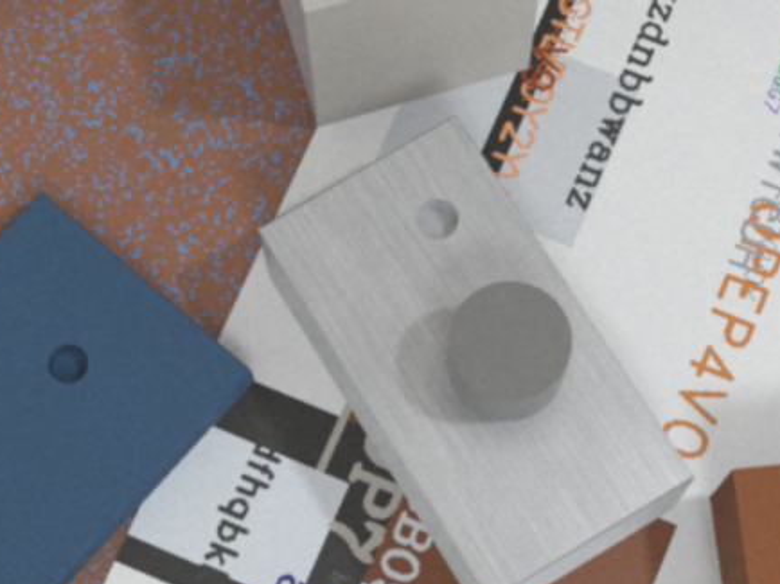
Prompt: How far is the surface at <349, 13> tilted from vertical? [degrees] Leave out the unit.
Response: 0

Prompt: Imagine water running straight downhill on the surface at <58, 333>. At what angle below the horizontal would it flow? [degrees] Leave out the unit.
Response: 0

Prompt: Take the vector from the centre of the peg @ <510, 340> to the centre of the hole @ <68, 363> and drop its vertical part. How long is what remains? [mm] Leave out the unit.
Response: 85

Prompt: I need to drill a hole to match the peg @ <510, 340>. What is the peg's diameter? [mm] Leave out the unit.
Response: 22

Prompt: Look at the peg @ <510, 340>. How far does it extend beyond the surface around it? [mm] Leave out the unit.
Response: 16

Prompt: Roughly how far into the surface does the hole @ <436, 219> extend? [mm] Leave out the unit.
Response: 5

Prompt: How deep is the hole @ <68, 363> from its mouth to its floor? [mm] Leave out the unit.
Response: 5

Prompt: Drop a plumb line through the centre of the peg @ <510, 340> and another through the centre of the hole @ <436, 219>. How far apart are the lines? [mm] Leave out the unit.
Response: 31

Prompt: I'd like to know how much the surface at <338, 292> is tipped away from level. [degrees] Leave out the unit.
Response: 0

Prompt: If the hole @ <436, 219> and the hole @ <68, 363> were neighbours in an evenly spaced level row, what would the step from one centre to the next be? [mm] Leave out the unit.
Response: 76

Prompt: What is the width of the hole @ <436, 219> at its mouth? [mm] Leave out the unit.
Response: 8

